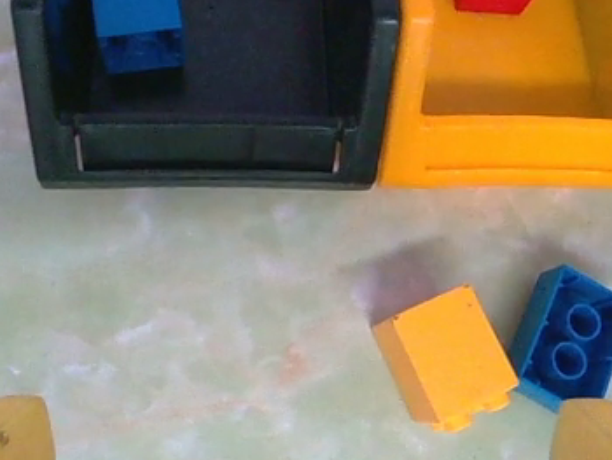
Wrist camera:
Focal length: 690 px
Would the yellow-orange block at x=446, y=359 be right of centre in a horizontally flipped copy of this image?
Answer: no
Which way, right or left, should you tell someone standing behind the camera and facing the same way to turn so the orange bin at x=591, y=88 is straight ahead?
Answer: right
